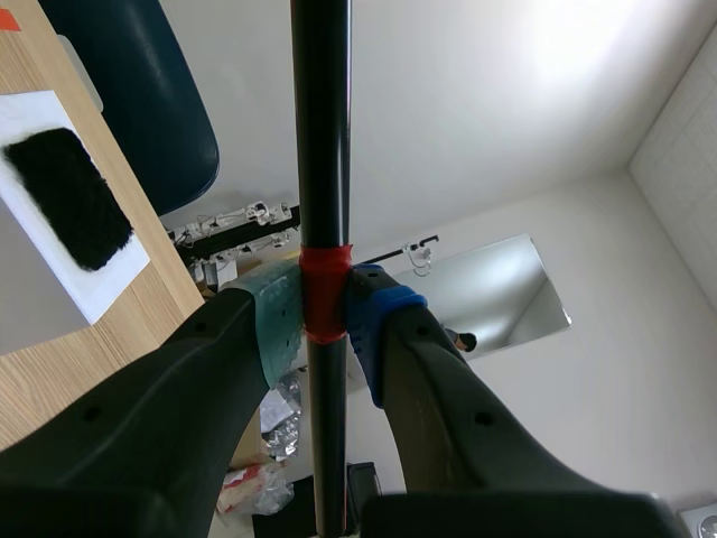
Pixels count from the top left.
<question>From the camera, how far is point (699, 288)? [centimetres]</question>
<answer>268 cm.</answer>
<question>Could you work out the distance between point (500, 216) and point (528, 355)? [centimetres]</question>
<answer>93 cm.</answer>
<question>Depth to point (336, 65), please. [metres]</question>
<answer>0.10 m.</answer>
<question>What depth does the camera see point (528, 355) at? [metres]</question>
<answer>2.72 m.</answer>
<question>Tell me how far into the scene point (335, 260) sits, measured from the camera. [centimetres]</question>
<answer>12 cm.</answer>
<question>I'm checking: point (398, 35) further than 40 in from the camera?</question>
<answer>Yes.</answer>
